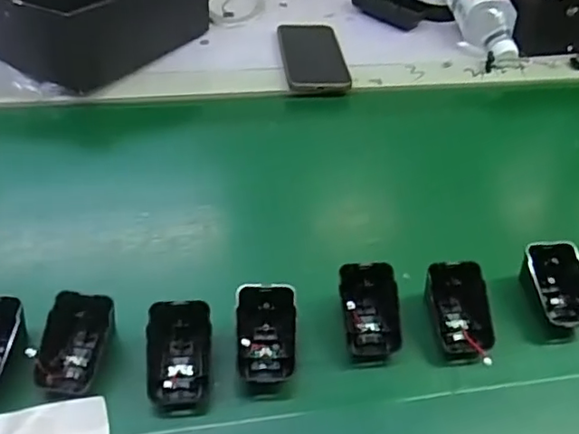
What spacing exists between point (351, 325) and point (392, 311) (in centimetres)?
3.3

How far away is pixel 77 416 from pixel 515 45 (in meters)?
0.653

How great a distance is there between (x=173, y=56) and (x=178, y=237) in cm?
31.0

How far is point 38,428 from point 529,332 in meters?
0.371

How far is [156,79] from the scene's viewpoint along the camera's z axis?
70.1cm

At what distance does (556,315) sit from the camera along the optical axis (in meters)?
0.476

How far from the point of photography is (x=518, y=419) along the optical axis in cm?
41.3

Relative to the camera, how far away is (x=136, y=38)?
2.286 feet

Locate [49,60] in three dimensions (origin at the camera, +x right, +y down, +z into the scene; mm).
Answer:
(-262, -171, 644)

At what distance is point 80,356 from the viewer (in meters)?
0.421

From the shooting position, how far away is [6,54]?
63.0cm

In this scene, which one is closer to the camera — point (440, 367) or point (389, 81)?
point (440, 367)

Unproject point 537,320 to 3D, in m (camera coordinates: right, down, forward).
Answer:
(0.203, 0.085, 0.483)

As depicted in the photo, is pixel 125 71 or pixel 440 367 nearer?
pixel 440 367

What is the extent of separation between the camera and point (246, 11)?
83.3cm

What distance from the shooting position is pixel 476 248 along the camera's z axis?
1012 millimetres

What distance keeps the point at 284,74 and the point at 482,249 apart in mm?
503

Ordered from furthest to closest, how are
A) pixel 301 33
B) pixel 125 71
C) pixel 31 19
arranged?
pixel 301 33 → pixel 125 71 → pixel 31 19

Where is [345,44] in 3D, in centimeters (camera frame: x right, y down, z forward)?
(7.7, -23.7, 81.2)

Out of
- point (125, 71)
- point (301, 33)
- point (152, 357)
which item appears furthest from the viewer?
point (301, 33)

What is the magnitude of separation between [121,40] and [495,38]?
464 millimetres

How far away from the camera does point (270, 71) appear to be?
28.14 inches

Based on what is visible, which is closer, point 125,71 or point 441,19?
point 125,71
